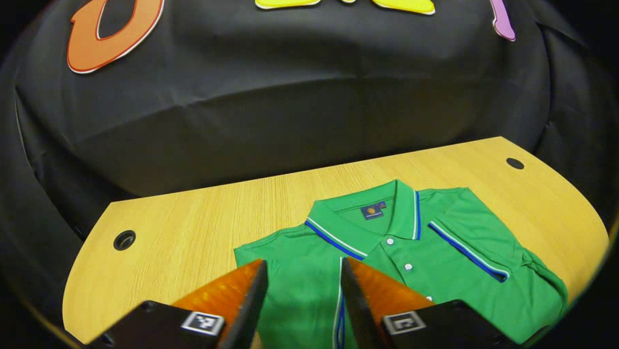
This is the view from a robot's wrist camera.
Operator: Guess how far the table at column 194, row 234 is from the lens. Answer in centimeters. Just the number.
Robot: 27.4
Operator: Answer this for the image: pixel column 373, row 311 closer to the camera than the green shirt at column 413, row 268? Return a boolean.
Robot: True
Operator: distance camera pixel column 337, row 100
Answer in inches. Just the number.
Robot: 13.5
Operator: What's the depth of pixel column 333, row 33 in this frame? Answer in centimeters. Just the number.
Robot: 27.6
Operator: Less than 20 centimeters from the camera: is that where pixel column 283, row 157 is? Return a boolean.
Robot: False
